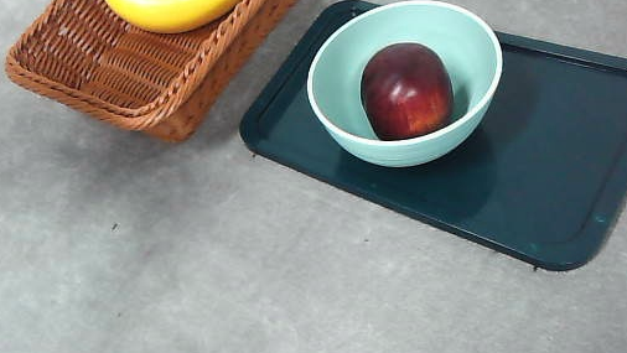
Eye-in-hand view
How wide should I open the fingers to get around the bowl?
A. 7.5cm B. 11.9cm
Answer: B
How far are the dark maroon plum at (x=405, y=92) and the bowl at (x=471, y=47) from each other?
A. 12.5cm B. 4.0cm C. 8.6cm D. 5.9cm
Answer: D
